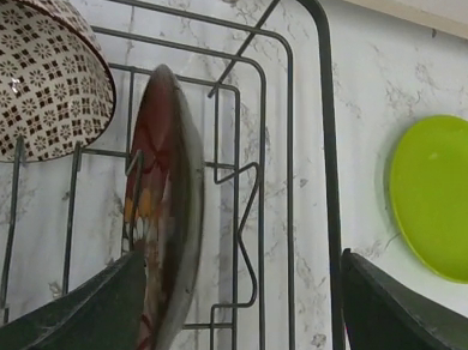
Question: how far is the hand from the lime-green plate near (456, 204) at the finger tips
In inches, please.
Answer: 13.1 inches

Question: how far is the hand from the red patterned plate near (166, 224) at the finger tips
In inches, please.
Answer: 2.6 inches

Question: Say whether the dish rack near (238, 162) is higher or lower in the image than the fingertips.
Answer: higher

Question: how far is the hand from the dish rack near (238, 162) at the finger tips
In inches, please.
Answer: 8.0 inches

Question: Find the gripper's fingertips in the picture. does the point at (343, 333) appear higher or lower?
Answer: lower

